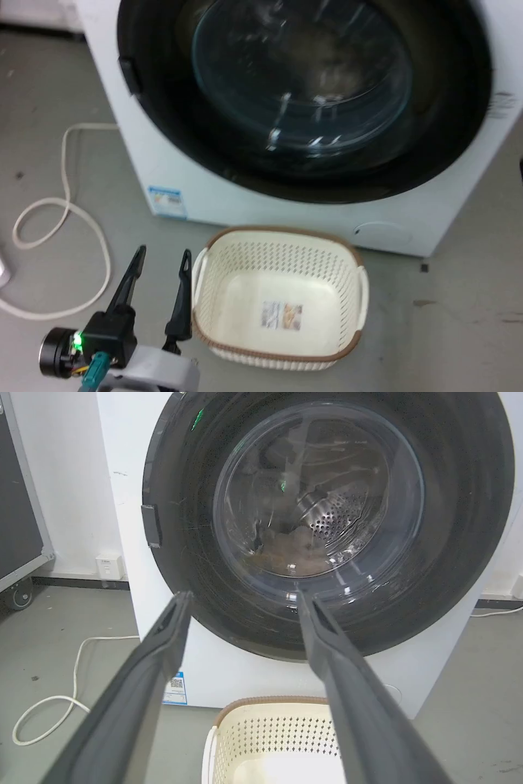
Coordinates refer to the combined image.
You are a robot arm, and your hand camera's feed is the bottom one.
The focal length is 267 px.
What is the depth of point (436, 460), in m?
0.334
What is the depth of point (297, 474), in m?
0.413
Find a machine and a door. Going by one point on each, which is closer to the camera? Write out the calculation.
Machine: pixel (124, 501), depth ≈ 40.3 cm
Door: pixel (456, 527), depth ≈ 35.7 cm
Comparison: 35.7 < 40.3
Closer to the camera: door
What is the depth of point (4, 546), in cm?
86.7
